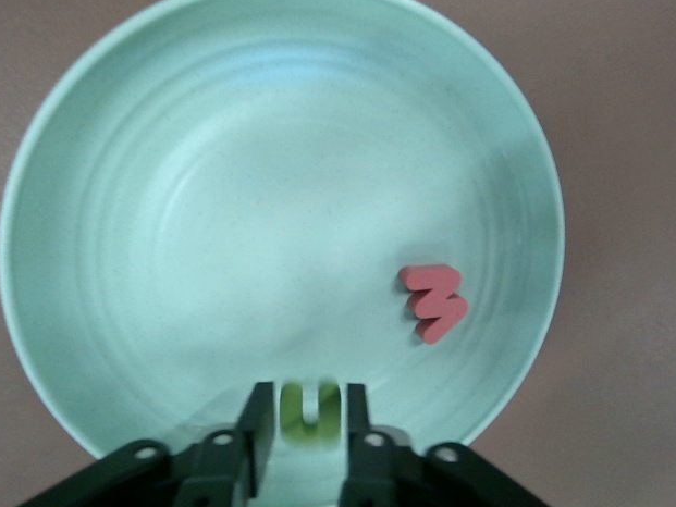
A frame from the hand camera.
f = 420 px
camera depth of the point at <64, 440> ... 17.5 centimeters
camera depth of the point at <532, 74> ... 17.1 centimeters
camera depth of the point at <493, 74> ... 14.4 centimeters
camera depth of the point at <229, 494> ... 8.9 centimeters
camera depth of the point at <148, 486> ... 10.3 centimeters
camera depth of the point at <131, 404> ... 16.1 centimeters
